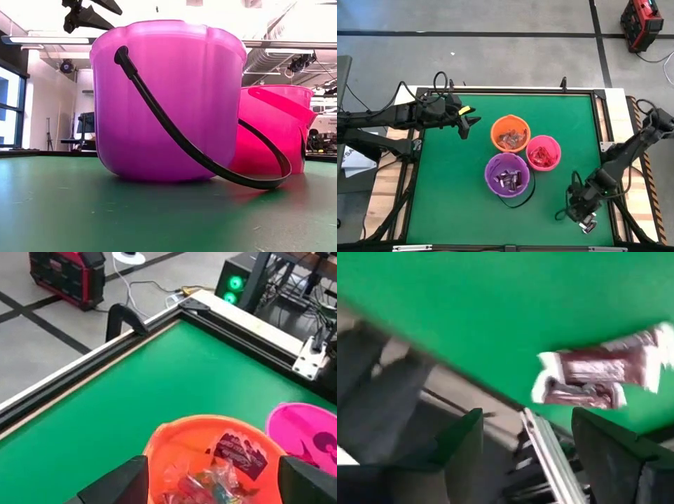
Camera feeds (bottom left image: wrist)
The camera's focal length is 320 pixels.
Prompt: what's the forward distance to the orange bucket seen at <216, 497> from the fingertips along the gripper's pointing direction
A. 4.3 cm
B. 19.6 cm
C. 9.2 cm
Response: B

